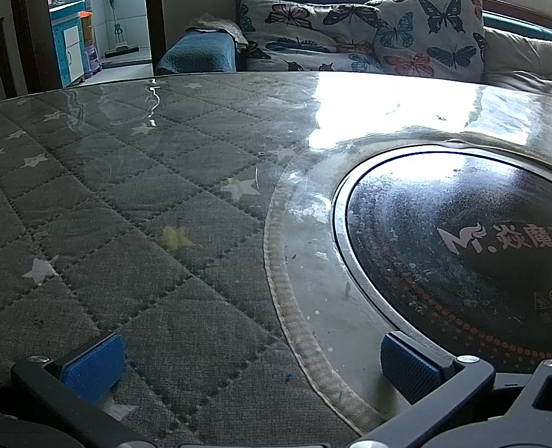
Query: Is the distance from the camera to the point at (444, 141) greater than the distance to the point at (88, 23)? Answer yes or no.
Result: no
Query: Could you check if the point at (428, 335) is closer to the camera than 10 centimeters? Answer yes or no.
Result: no
Query: whats closer to the camera the point at (145, 158) or the point at (264, 443)
Result: the point at (264, 443)
Query: How far is the point at (264, 443) from the point at (428, 335) in cm?
Result: 8.9 centimeters
Query: How far into the scene is the point at (415, 41), counting from the camera in cm?
Result: 157.5 centimeters
Query: From this vantage point, how far off is the point at (212, 21) in cm?
Result: 162.7 centimeters
